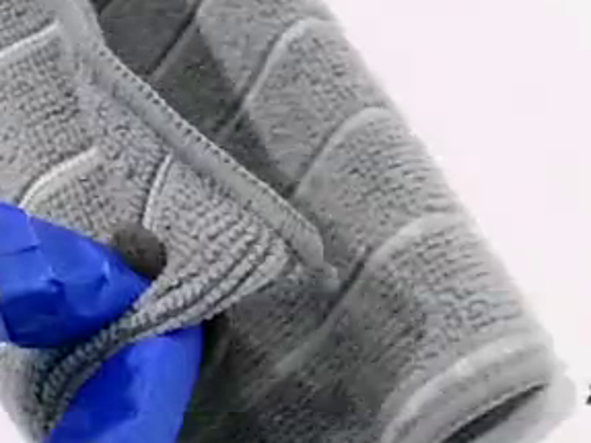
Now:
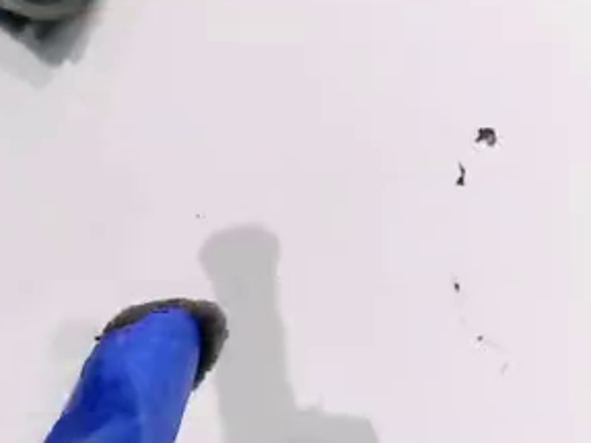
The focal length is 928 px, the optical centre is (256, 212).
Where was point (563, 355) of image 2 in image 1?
out of view
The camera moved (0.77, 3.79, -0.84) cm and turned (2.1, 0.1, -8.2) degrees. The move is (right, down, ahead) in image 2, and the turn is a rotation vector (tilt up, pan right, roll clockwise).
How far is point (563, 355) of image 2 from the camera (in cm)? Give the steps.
Match in image 1: out of view, so can't triangulate
Depth by eye ≈ 15.3 cm
